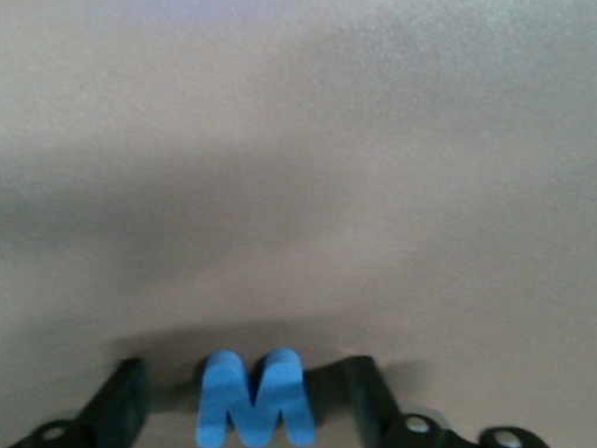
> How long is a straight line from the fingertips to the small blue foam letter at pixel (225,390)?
0.9 inches
